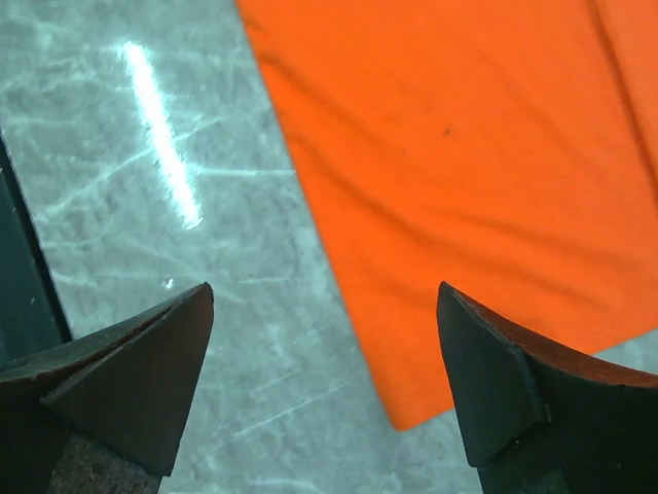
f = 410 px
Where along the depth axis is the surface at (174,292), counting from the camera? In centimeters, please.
28.1
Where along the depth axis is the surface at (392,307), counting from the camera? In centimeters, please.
28.8
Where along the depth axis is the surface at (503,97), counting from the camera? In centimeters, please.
29.6
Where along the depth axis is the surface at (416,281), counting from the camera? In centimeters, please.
29.0
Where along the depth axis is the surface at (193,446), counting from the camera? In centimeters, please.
27.8
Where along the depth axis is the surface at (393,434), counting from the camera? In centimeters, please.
28.6
